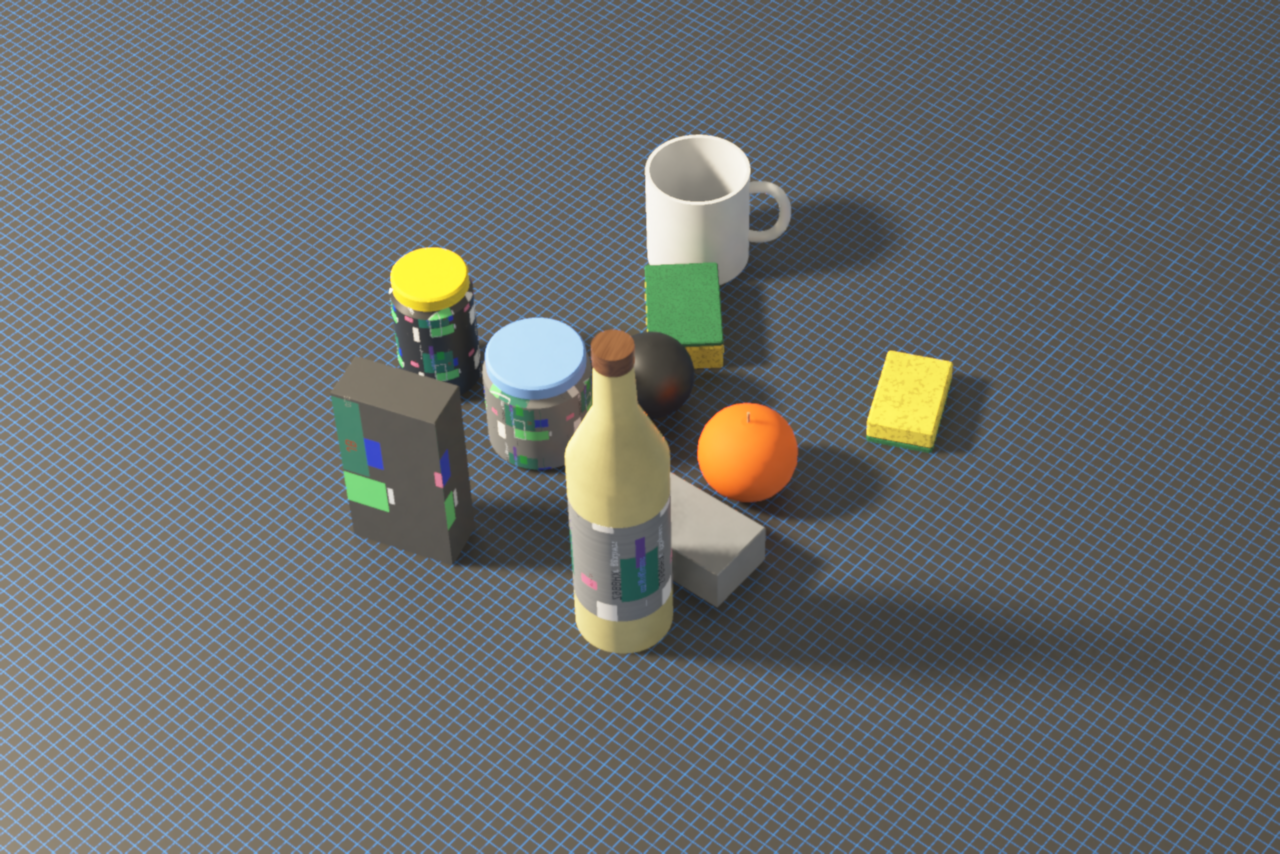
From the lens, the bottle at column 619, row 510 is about 1.7 m away.
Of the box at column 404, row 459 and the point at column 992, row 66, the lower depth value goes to the box at column 404, row 459.
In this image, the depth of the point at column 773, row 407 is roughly 2.0 m.
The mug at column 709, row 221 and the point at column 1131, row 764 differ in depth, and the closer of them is the point at column 1131, row 764.
